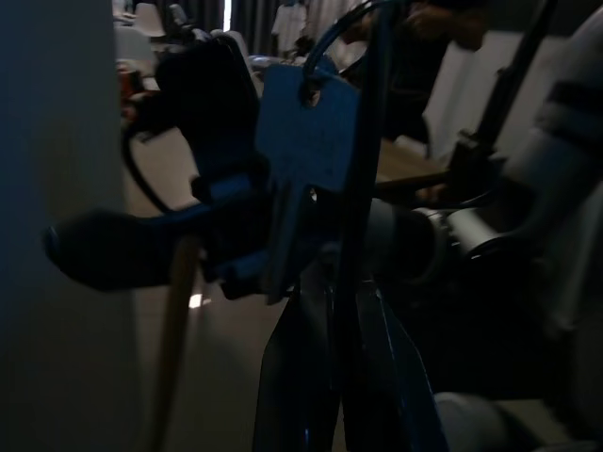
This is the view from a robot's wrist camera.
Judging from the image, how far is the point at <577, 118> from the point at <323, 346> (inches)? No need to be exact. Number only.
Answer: 10
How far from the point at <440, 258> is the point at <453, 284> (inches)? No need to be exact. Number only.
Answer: 1
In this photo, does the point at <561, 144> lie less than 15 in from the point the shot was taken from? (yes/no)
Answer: Yes
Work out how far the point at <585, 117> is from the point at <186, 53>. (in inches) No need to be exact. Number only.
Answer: 10
